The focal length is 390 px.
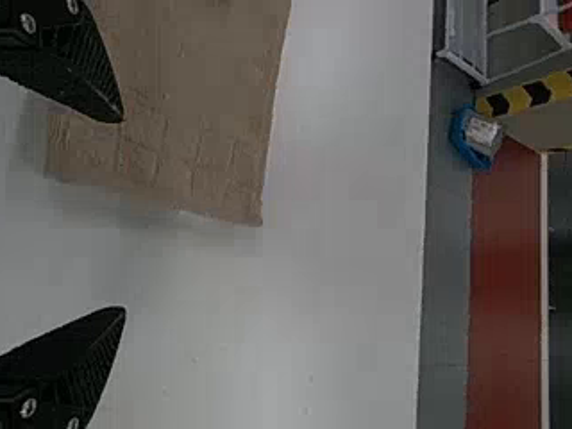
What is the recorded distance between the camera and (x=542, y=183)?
2.619 metres

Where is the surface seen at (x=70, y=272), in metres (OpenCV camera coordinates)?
(-0.137, 0.037, 0.242)

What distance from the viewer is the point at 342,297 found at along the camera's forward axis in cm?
37.4

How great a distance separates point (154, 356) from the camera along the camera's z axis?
269 millimetres

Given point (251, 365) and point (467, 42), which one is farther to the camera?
point (467, 42)

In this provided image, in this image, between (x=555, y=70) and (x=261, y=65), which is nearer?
(x=261, y=65)

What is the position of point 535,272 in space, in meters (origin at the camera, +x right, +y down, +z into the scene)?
(1.552, 0.362, 2.444)

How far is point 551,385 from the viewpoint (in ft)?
8.017

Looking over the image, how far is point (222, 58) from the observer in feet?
1.013

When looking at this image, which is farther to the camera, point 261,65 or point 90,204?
point 261,65

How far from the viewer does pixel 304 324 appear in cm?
34.7

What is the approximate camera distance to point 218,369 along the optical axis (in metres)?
0.296

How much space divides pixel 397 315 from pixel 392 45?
0.302 meters

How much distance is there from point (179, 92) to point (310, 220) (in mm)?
157

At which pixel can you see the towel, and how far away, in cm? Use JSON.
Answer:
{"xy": [186, 117], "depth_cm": 28.7}

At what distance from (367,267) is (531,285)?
2.496 metres

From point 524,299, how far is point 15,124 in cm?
268.8

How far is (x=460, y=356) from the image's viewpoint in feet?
6.217
